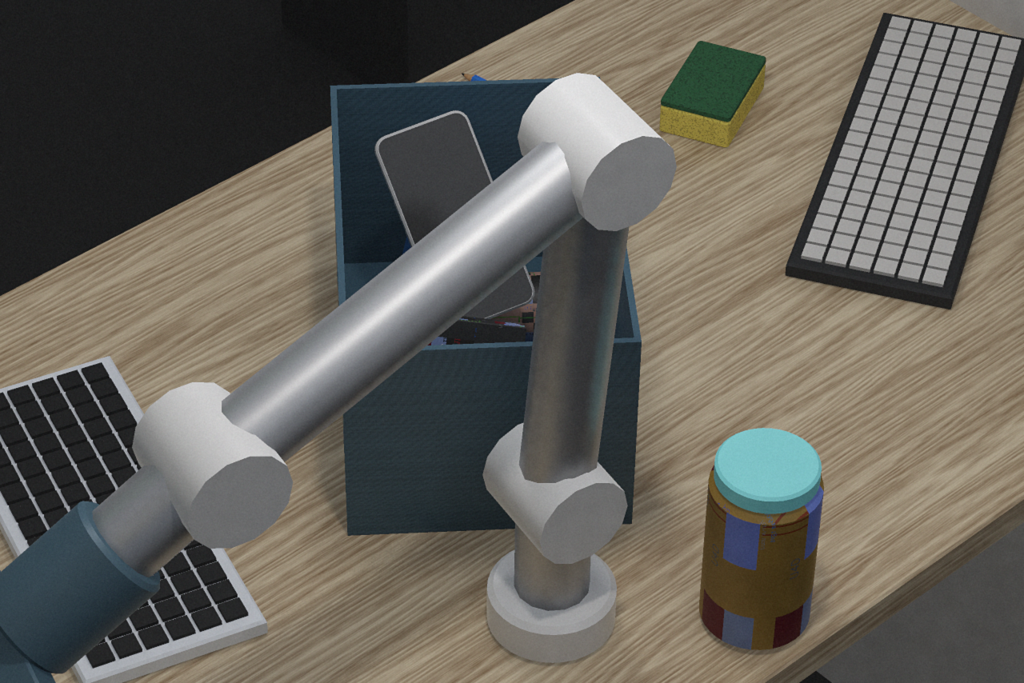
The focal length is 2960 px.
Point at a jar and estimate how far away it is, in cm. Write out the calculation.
Position in the image: (761, 539)
Opposite edges: (748, 649), (772, 429)
Apparent size = √((772 − 748)² + (649 − 429)²) = 221 px
Physical size ≈ 15.4 cm
Depth = focal length × physical size ÷ apparent size = 2960 × 15.4 ÷ 221 = 206.3 cm
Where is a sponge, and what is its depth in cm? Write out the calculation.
Position in the image: (712, 93)
Opposite edges: (671, 83), (753, 104)
Apparent size = √((753 − 671)² + (104 − 83)²) = 85 px
Physical size ≈ 7.0 cm
Depth = focal length × physical size ÷ apparent size = 2960 × 7.0 ÷ 85 = 243.8 cm
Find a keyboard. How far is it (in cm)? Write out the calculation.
Position in the image: (911, 162)
Opposite edges: (836, 135), (990, 183)
Apparent size = √((990 − 836)² + (183 − 135)²) = 161 px
Physical size ≈ 13.2 cm
Depth = focal length × physical size ÷ apparent size = 2960 × 13.2 ÷ 161 = 242.7 cm
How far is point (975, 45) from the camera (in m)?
2.503
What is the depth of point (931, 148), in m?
2.389
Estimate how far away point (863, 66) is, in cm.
248.0
